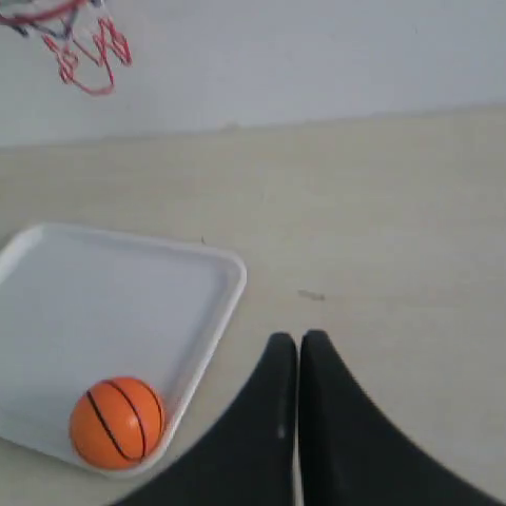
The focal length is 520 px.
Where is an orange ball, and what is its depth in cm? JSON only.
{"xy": [118, 423], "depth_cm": 32.1}
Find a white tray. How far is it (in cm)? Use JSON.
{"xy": [60, 306], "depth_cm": 46.9}
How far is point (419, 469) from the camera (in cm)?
6.7
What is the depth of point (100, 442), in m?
0.318
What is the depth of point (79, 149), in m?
0.639
